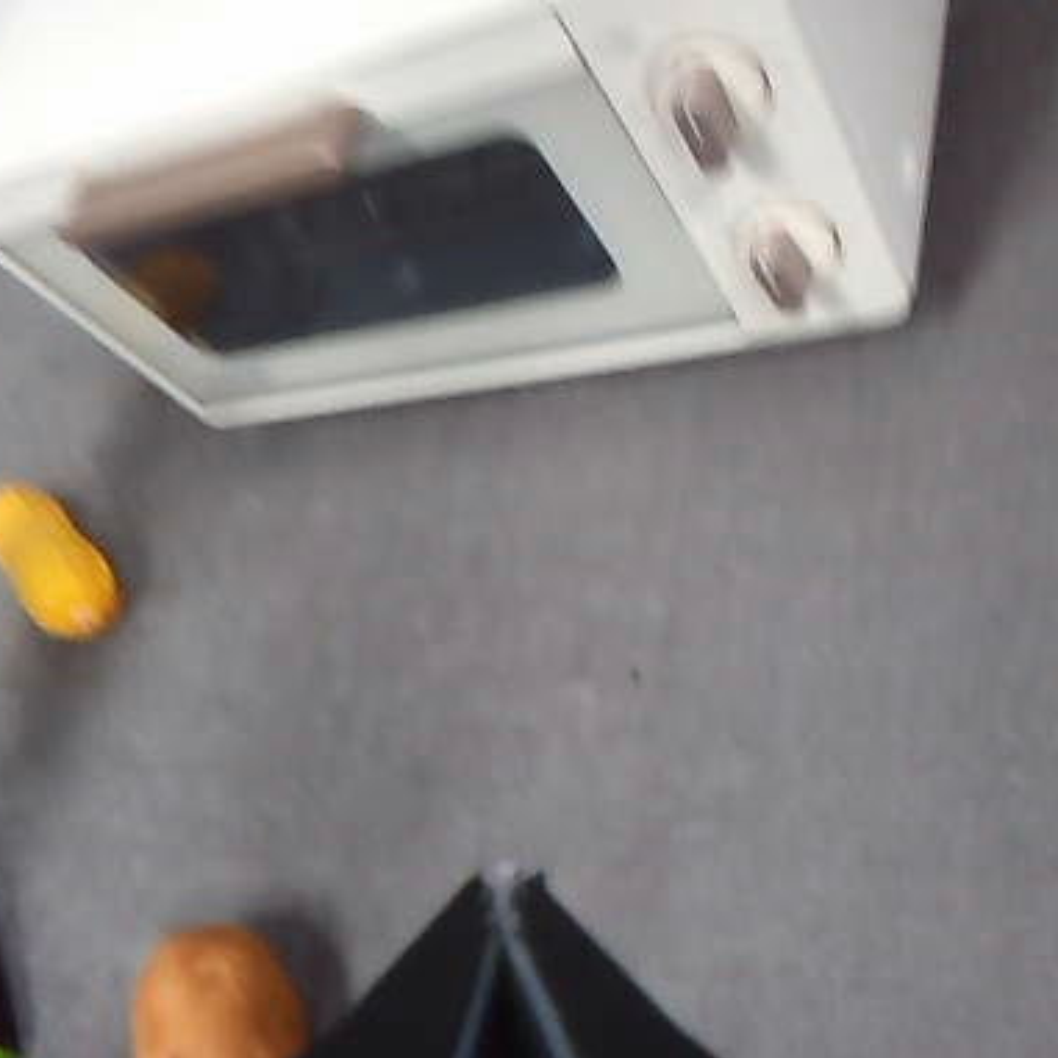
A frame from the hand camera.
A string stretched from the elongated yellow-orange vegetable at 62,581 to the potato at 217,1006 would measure 276 mm.
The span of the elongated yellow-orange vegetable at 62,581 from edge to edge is 44 mm.
